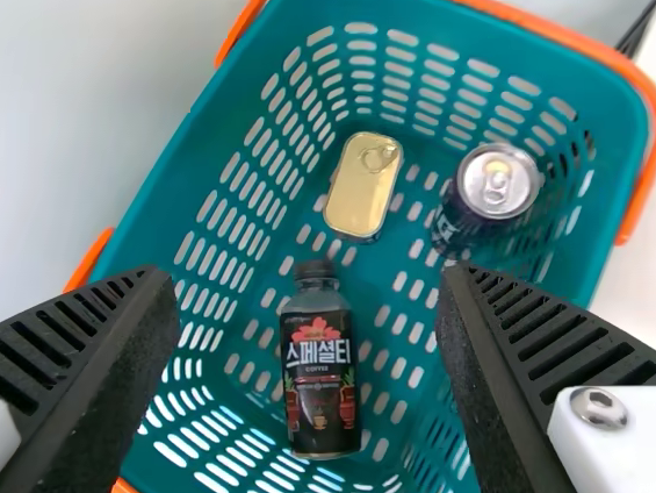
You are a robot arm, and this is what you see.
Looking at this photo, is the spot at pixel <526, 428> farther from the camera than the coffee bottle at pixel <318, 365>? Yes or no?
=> No
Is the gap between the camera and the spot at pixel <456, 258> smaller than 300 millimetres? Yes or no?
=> No
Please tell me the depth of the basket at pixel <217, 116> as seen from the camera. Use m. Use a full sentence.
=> The basket at pixel <217, 116> is at a depth of 0.297 metres.
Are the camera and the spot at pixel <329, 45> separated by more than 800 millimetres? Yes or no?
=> No
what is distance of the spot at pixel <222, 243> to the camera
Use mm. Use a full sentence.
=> The spot at pixel <222, 243> lies at roughly 371 millimetres from the camera.
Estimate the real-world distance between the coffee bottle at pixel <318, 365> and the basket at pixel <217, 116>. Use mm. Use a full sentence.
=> Between the coffee bottle at pixel <318, 365> and the basket at pixel <217, 116>, the distance is 207 millimetres.
